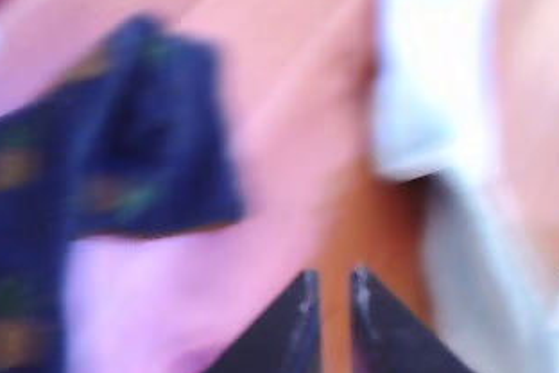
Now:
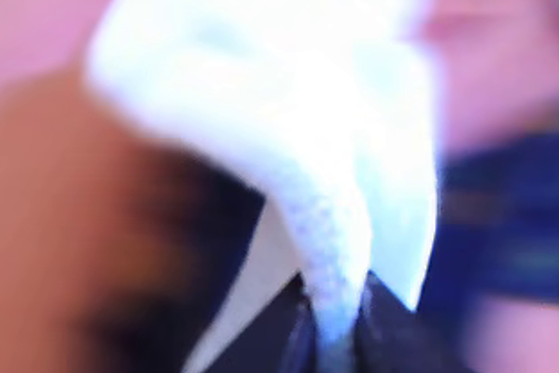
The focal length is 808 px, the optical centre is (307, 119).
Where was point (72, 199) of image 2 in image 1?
out of view
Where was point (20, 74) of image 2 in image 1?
out of view
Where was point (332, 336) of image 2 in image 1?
moved
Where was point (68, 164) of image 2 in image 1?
out of view
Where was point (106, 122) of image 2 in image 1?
out of view
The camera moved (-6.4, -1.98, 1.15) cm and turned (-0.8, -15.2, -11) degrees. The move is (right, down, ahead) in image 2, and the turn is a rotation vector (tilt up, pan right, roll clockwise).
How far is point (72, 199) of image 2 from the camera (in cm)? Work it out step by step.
In image 1: out of view, so can't triangulate
Depth ≈ 23.4 cm
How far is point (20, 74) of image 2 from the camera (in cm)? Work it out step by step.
In image 1: out of view, so can't triangulate
Depth ≈ 23.8 cm
